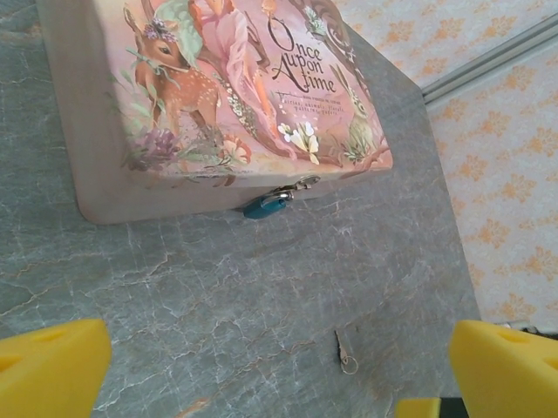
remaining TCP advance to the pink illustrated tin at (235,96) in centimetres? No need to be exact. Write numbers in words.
Thirteen centimetres.
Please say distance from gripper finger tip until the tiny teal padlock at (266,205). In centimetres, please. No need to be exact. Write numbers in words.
Sixteen centimetres.
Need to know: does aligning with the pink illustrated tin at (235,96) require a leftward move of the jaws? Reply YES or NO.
YES.
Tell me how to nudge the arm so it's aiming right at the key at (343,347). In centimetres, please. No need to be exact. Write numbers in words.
Six centimetres to the right, then eighteen centimetres down.
